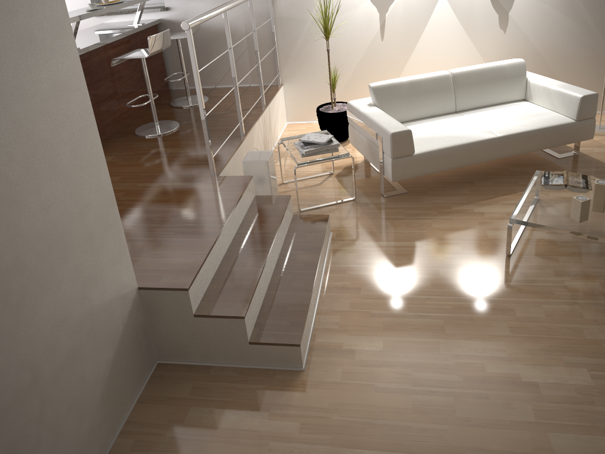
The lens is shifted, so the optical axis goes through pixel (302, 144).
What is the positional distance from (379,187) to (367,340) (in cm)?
170

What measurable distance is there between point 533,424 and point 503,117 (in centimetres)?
261

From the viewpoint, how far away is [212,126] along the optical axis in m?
4.51

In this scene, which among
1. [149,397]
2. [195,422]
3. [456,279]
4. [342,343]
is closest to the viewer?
[195,422]

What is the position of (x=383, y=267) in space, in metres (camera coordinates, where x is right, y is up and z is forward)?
(0.49, -0.75, 3.15)

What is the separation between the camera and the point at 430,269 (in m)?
3.09

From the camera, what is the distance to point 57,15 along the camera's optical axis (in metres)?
1.91

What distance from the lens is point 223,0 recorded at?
17.7ft

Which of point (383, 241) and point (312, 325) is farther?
point (383, 241)

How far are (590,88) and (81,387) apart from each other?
508 centimetres

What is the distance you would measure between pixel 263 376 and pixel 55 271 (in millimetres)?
1117

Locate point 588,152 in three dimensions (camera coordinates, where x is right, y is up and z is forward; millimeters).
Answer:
(2415, -73, 4373)

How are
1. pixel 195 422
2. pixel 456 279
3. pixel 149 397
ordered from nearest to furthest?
1. pixel 195 422
2. pixel 149 397
3. pixel 456 279

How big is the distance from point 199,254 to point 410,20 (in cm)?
348

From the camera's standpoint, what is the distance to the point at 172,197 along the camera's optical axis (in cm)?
329

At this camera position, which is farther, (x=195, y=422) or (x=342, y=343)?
(x=342, y=343)

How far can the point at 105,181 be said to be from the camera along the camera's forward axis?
2191 millimetres

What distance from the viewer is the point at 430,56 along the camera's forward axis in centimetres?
526

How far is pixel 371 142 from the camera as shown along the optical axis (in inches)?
159

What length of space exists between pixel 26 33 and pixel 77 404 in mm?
1381

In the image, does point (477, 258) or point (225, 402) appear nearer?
point (225, 402)

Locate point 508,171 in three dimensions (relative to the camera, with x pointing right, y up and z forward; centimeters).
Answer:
(167, -22, 418)

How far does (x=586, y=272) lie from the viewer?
2.93 m
